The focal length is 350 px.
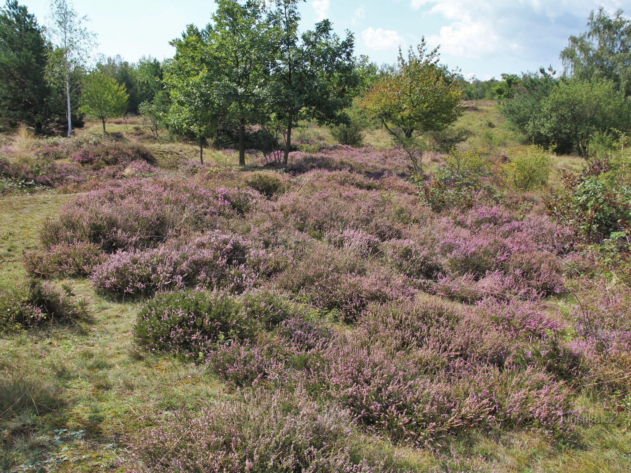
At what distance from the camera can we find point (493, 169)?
1521 cm

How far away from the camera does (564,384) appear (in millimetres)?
3623

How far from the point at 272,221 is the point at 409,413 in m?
5.12

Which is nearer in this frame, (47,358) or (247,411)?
(247,411)

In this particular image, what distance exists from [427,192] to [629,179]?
16.9 feet

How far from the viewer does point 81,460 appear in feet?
7.39

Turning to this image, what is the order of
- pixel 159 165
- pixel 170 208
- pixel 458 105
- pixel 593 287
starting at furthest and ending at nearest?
pixel 458 105 → pixel 159 165 → pixel 170 208 → pixel 593 287

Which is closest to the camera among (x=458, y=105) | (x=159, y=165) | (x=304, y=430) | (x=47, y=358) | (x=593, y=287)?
(x=304, y=430)

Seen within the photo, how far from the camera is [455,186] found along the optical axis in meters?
11.1

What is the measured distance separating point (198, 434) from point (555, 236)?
8747mm

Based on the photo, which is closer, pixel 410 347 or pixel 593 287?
pixel 410 347

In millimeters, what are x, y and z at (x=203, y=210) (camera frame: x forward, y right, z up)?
(7424, -2340, 543)

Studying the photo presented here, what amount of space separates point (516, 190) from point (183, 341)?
1292 cm

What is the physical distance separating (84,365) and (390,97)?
1831cm

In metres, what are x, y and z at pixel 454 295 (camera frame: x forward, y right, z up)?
(5.60, 2.25, -0.96)

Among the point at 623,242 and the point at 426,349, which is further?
the point at 623,242

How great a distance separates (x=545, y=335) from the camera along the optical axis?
4.32 m

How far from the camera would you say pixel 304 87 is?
51.8 feet

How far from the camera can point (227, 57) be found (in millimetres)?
17057

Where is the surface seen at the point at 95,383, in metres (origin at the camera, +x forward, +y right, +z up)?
(3.06, -1.87, -1.25)

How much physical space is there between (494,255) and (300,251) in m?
3.85

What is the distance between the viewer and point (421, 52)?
1702 centimetres

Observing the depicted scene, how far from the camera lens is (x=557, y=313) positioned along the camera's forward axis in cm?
523
